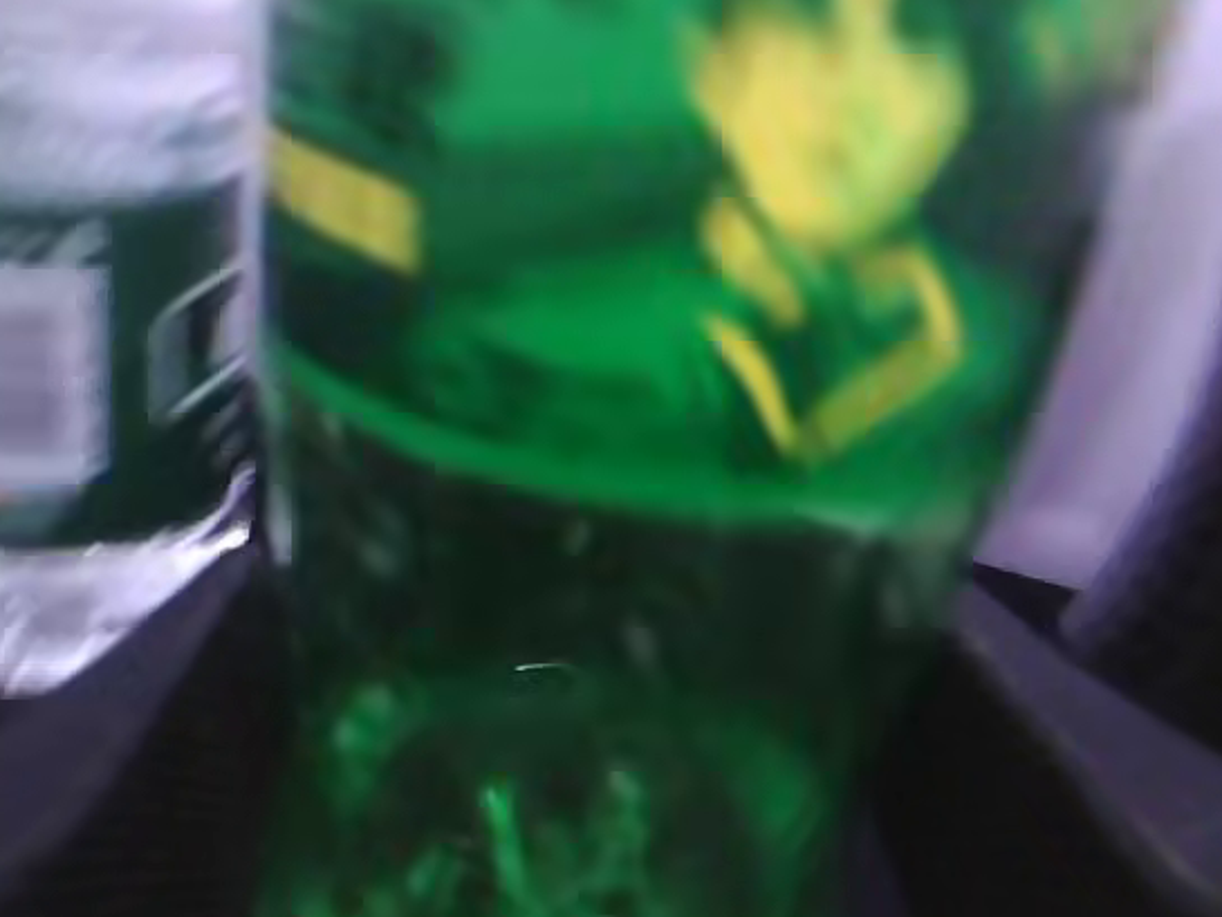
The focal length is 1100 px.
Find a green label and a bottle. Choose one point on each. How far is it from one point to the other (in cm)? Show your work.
Green label: pixel (52, 357), depth ≈ 14.4 cm
Bottle: pixel (57, 140), depth ≈ 13.7 cm
Difference across the image ≈ 2.7 cm
Depth difference = 14.4 − 13.7 = 0.7 cm
Straight-line distance = √(difference across the image² + depth difference²) = √(2.7² + 0.7²) = 2.8 cm
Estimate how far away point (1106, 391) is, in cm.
22.8
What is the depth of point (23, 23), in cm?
13.5
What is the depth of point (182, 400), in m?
0.155
